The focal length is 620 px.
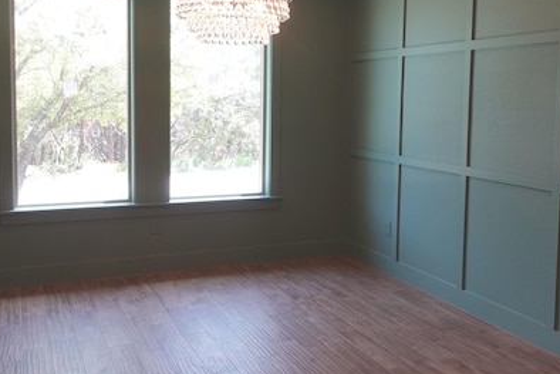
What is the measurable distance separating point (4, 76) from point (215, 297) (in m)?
2.12

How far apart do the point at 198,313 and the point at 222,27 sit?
79.6 inches

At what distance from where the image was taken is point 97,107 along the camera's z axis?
4.71 m

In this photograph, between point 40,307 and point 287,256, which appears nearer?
point 40,307

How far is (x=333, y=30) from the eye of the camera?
5274mm

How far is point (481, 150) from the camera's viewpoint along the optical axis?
3871 millimetres

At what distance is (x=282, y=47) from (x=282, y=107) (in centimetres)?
50

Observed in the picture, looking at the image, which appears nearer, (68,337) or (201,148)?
(68,337)

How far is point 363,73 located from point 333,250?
1.59 meters

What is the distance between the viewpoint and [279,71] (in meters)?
5.15

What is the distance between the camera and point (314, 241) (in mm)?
5487

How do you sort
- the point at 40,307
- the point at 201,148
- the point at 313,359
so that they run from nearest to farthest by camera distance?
1. the point at 313,359
2. the point at 40,307
3. the point at 201,148

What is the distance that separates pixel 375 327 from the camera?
3808mm

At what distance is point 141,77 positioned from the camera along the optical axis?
4.72 m

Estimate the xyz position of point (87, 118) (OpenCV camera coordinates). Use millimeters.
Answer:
(-1439, -514, 4702)

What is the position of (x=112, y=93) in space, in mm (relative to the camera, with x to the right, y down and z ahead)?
(-1265, -715, 4745)

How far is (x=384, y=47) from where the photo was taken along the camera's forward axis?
15.8 ft

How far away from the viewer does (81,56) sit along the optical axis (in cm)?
463

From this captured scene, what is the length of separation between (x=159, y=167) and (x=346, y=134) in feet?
5.40

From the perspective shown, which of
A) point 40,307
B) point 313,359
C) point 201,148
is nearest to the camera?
point 313,359

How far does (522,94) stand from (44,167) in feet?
11.0

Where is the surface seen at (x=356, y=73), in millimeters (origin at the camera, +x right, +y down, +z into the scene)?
(652, -973, 5253)

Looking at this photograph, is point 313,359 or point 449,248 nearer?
point 313,359
